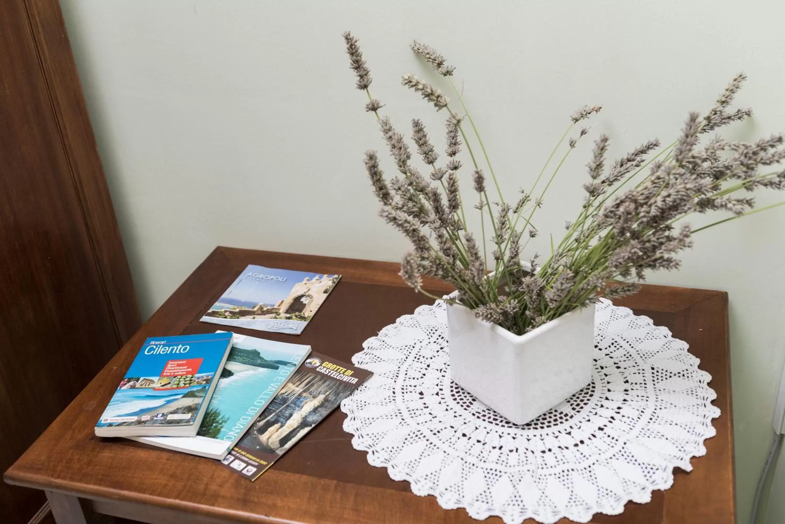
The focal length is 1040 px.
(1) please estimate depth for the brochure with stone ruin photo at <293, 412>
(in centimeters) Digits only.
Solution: 133.0
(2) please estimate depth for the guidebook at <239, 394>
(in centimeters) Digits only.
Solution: 136.4
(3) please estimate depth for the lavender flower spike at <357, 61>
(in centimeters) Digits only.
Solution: 123.4
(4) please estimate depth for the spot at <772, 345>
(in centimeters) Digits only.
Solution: 151.7
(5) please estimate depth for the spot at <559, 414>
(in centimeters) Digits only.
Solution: 128.4
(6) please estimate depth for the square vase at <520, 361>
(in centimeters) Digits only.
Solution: 122.0
